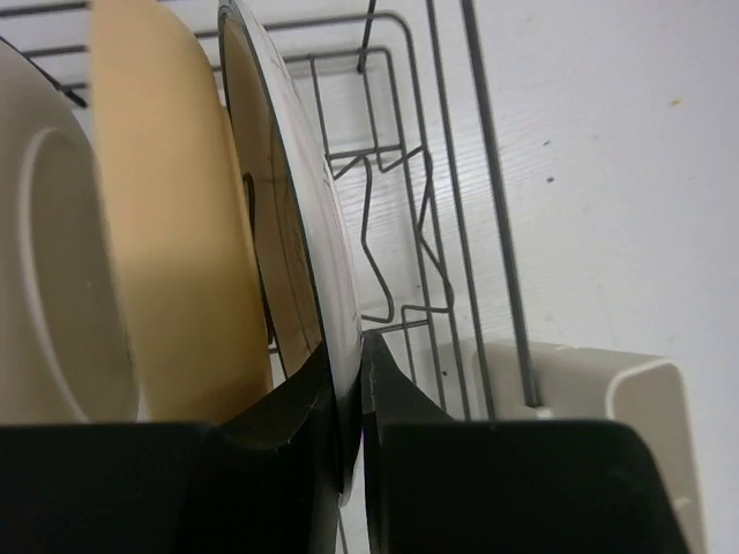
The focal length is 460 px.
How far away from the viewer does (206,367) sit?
0.342 feet

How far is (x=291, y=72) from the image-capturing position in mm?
290

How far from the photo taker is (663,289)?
324 mm

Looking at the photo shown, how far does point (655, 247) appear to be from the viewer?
0.32 m

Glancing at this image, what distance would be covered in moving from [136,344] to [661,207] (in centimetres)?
34.8

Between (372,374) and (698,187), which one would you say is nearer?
(372,374)

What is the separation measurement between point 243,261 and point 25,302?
0.06 meters

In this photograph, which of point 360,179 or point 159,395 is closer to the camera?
point 159,395

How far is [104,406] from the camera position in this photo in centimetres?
15.1

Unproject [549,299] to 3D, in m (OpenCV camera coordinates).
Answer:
(0.123, 0.013, 0.316)

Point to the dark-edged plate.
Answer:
[295,231]

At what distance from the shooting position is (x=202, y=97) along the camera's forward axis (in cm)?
11.6

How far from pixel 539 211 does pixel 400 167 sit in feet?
0.33

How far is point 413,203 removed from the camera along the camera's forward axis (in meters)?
0.30

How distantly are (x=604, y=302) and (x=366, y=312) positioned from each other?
0.554 ft

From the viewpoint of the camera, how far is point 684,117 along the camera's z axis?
12.68 inches

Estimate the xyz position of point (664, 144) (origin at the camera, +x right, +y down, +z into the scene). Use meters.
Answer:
(0.208, -0.096, 0.321)

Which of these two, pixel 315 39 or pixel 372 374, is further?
pixel 315 39
